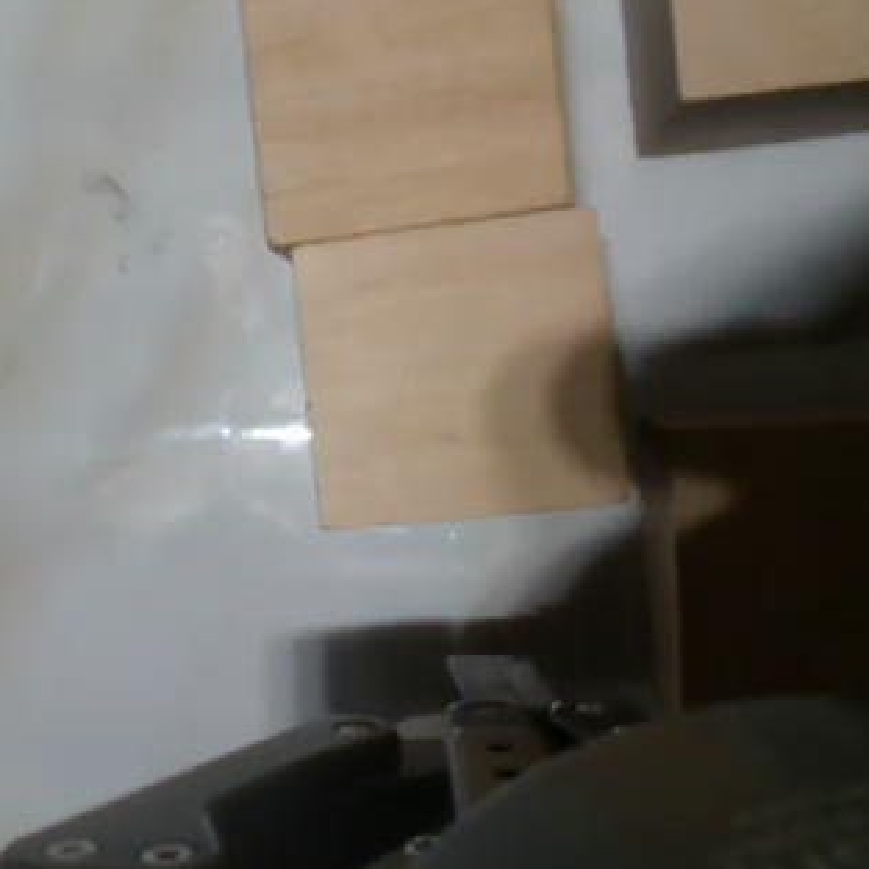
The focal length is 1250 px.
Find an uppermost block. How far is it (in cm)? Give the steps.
Position in the image: (403, 54)
Edges: (255, 101), (557, 55)
Apparent size = sqrt((557 - 255)^2 + (101 - 55)^2) = 305 px
Actual size ≈ 4.9 cm
Depth = focal length * actual size / apparent size = 1250 * 4.9 / 305 = 20.1 cm
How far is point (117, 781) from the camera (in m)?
0.263
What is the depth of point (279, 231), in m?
0.208
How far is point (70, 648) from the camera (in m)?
0.264
